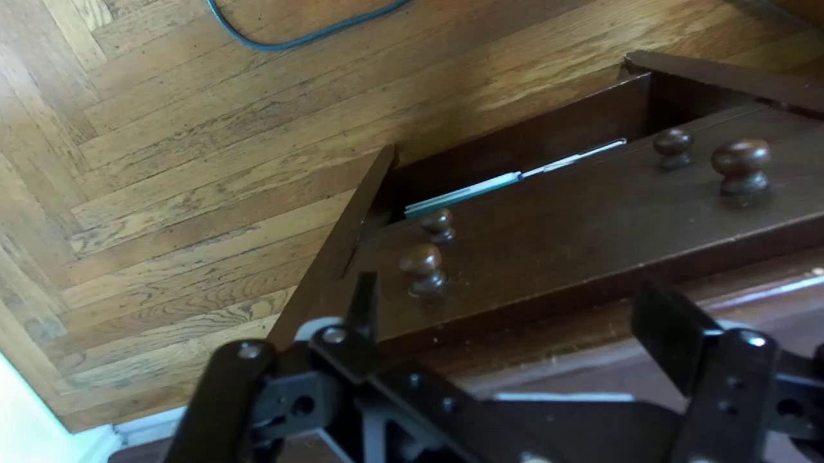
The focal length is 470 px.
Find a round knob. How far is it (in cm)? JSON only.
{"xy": [742, 156], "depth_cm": 24.8}
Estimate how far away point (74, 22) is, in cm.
83.0
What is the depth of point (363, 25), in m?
0.788
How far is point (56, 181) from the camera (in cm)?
96.5
